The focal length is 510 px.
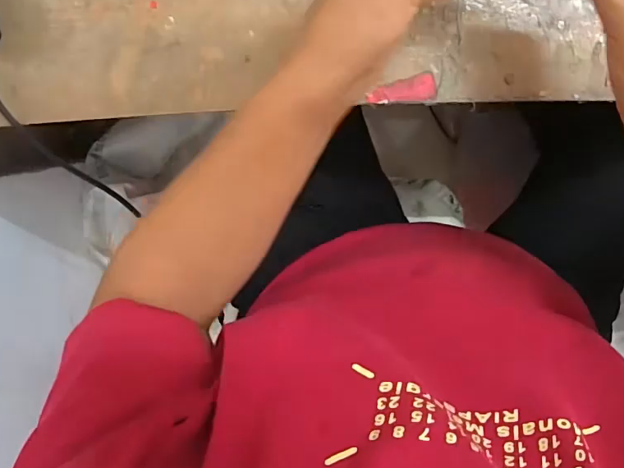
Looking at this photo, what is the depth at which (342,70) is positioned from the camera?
9.13 inches

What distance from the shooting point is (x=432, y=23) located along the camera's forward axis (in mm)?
321

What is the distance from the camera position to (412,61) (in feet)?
1.07

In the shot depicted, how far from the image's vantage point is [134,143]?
0.88 metres

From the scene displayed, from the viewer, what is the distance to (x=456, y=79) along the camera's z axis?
0.33 m

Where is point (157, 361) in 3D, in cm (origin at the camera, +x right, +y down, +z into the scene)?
(-8.1, 6.9, 25.2)

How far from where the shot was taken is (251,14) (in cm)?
32.3

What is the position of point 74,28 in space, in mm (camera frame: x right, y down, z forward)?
(-183, -146, 328)

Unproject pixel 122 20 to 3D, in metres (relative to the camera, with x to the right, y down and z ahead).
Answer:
(-0.141, -0.149, 0.324)

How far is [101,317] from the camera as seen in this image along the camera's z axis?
0.930 feet

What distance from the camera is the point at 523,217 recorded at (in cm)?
61.8

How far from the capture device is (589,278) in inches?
24.23
